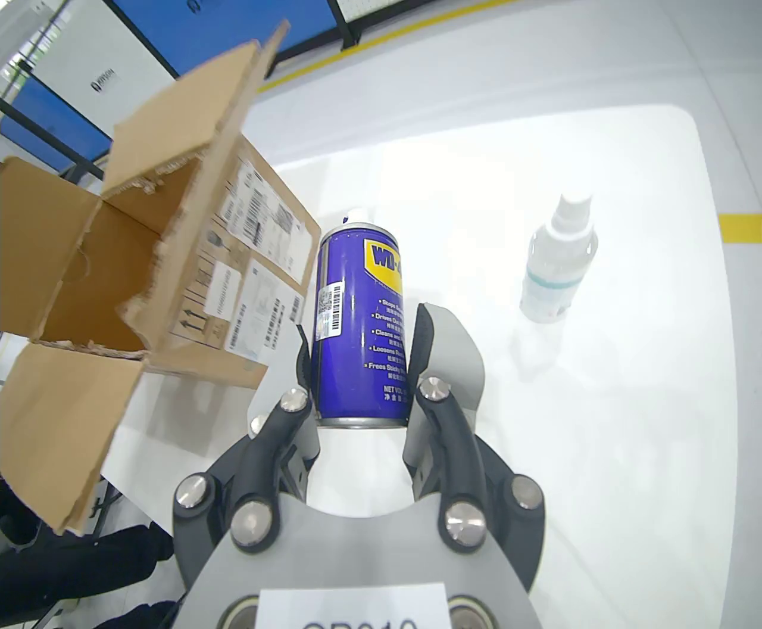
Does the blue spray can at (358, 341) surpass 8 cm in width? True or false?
false
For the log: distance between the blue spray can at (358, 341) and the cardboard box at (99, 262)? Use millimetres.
approx. 517 mm
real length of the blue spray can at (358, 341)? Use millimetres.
approx. 81 mm
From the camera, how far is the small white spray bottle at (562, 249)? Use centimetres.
approx. 17.4 cm
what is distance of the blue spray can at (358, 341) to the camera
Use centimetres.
approx. 10.4 cm
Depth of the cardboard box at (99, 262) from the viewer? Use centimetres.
approx. 41.1 cm
